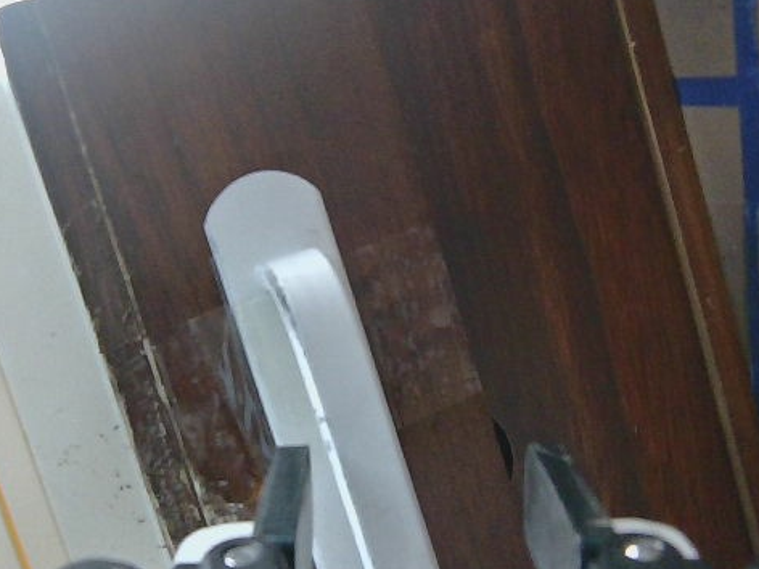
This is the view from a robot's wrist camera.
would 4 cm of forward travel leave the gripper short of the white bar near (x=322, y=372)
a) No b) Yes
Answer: a
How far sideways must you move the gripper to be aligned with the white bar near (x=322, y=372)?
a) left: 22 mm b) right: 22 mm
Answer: a
